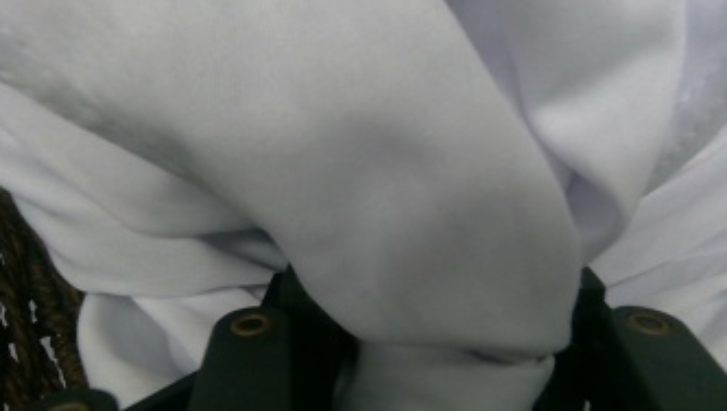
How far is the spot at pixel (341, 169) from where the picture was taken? around 0.063 meters
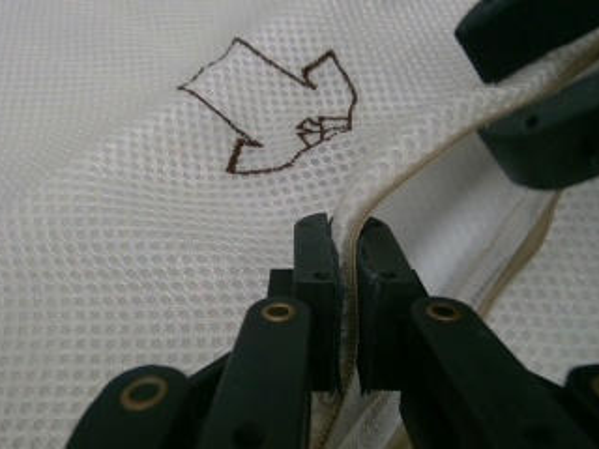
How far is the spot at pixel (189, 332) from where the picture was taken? around 0.100 meters
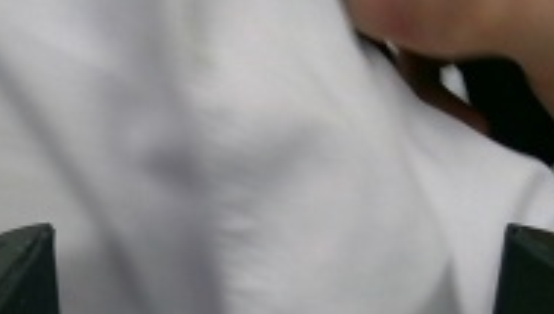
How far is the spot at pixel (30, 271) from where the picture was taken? around 0.084 meters
